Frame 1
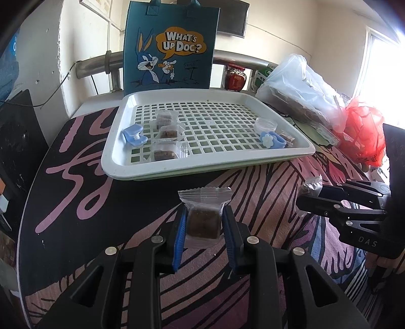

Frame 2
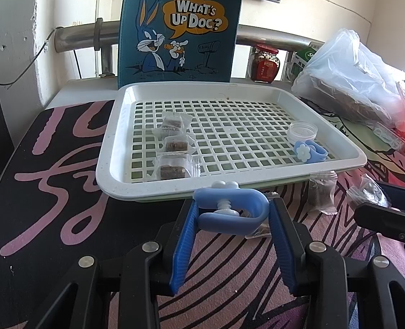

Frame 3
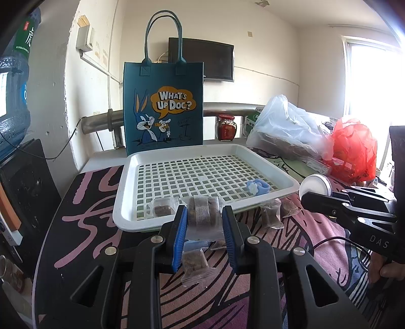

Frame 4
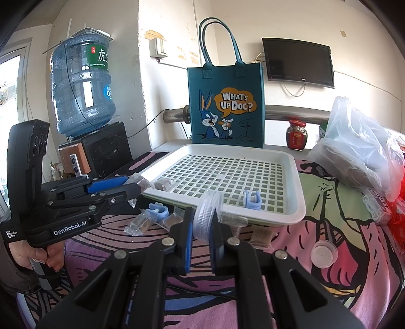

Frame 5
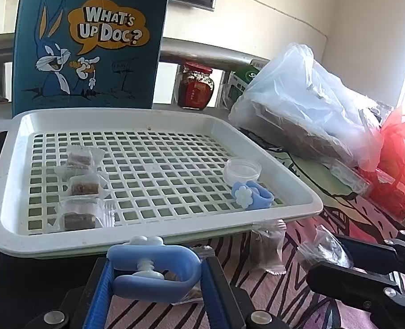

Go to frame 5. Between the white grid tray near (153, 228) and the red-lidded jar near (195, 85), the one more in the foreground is the white grid tray.
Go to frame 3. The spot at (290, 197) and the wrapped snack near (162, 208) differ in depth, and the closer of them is the wrapped snack near (162, 208).
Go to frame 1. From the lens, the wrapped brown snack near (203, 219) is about 4.3 inches away.
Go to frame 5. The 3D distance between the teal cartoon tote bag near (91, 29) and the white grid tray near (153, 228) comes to 14.9 inches.
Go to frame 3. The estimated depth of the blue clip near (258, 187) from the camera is 10.0 inches.
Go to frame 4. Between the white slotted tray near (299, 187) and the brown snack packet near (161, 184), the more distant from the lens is the brown snack packet.
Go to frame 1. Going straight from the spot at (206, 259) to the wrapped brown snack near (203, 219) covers 1.6 inches.
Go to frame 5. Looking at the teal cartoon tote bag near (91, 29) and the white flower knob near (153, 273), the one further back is the teal cartoon tote bag.
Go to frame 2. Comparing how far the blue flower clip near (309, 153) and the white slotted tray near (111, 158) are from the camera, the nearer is the white slotted tray.
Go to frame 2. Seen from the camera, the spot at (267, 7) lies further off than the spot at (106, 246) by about 47.4 inches.
